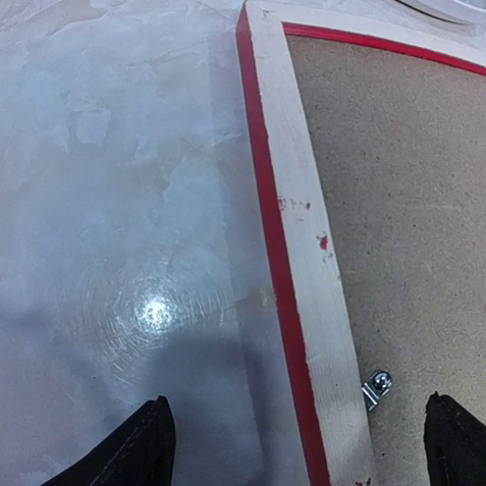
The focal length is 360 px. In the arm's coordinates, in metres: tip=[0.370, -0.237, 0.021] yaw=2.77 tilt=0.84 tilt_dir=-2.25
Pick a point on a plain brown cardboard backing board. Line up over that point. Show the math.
Plain brown cardboard backing board: at (472, 203)
Going straight down, the gripper lands at: (282, 413)
Error right in the picture: about 0.088 m
Error up in the picture: about 0.082 m
Picture right, in the arm's axes = (cos(yaw), sin(yaw)) = (cos(2.77), sin(2.77)) = (-0.932, 0.363)
Picture up, in the arm's axes = (-sin(yaw), cos(yaw)) = (-0.363, -0.932)
Move = error right * picture right + error up * picture up = 0.088 * (-0.932, 0.363) + 0.082 * (-0.363, -0.932) = (-0.112, -0.044) m
Target = tip + move = (0.370, -0.237) + (-0.112, -0.044) = (0.258, -0.281) m
Distance to move = sqrt((-0.112)^2 + (-0.044)^2) = 0.120 m
Already lined up (within 0.02 m)? 0.120 >= 0.02, so no
